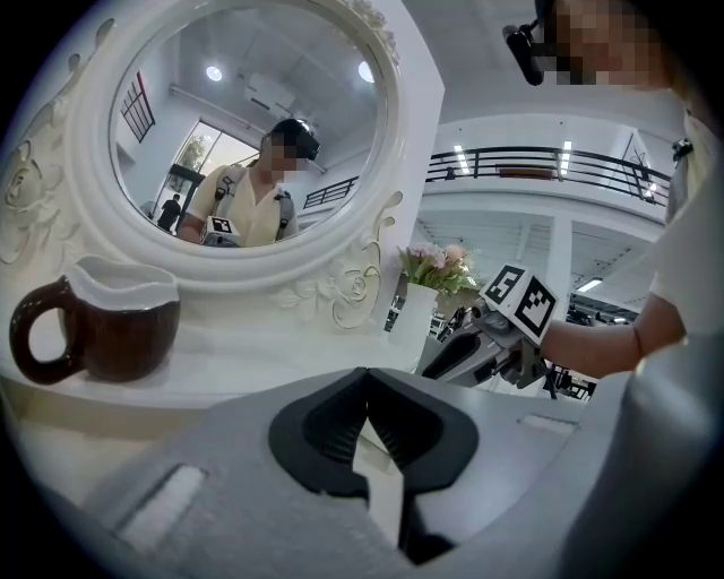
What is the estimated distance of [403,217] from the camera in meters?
0.43

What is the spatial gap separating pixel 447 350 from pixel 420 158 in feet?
1.81

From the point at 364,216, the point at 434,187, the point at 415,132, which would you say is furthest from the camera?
the point at 434,187

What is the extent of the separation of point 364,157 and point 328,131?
4.122ft

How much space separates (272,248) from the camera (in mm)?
193

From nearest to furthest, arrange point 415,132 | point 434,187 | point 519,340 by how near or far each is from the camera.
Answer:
point 519,340 < point 415,132 < point 434,187

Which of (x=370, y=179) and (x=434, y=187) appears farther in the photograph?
(x=434, y=187)

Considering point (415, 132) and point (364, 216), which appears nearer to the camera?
point (364, 216)

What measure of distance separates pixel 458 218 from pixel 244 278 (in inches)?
118.99

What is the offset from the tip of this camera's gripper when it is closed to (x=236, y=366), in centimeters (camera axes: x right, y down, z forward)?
(-13.0, 2.3, 2.2)

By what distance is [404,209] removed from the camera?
1.393 feet

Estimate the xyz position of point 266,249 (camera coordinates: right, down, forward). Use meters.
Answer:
(-0.120, -0.045, 0.188)

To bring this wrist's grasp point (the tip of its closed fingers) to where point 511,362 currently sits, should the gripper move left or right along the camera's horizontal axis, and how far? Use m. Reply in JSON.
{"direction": "right", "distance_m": 0.179}

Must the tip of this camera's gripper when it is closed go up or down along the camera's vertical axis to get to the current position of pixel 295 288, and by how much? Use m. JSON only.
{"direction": "up", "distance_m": 0.050}

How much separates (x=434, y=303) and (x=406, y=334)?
0.11 m

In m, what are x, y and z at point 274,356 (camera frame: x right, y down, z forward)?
(-0.105, 0.081, 0.175)

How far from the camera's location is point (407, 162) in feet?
1.28

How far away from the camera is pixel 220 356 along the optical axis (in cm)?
13.2

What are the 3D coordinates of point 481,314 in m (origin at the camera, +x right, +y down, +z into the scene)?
(0.157, 0.038, 0.205)

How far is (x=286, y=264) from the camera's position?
0.678 ft

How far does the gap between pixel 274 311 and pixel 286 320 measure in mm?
25

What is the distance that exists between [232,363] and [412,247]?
38.1cm

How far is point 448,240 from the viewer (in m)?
3.53

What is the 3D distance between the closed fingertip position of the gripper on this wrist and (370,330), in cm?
27.6

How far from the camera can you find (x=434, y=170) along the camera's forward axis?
2.77 m

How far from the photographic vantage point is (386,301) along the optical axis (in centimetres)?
41.9

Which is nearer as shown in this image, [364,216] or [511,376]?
[511,376]
